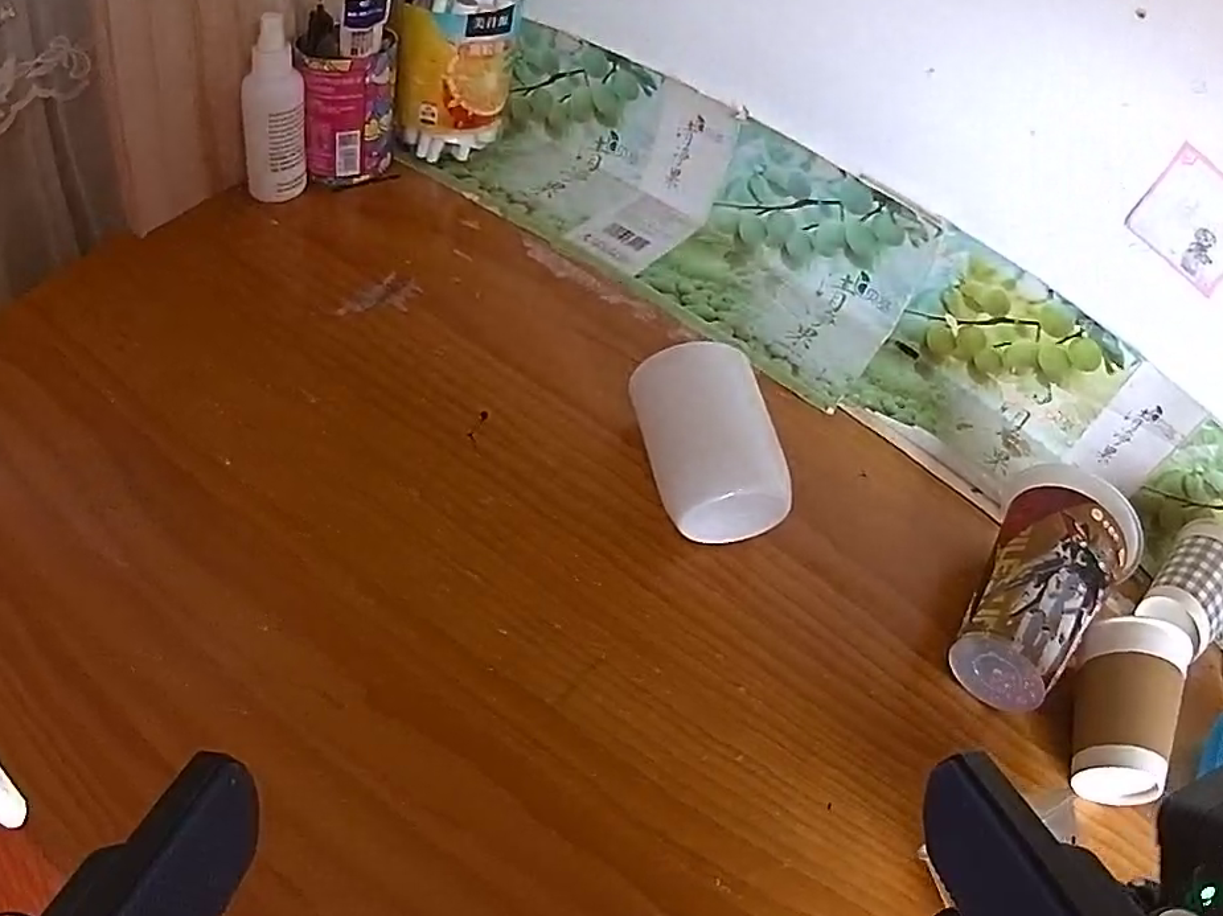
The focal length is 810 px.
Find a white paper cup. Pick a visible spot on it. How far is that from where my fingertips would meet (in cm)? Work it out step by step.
Where the fingertips would meet: at (582, 739), depth ≈ 13.1 cm
White paper cup: at (715, 459), depth ≈ 36.4 cm
Ahead = object depth - fingertip depth = 36.4 - 13.1 = 23.3 cm
Right of the fingertips ≈ 6.0 cm
Down from the fingertips ≈ -6.6 cm
Distance = √(ahead² + right² + down²) = √(23.3² + 6.0² + (-6.6)²) = 24.9 cm
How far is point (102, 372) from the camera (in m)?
0.388
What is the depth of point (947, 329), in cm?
49.1
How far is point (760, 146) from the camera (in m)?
0.485
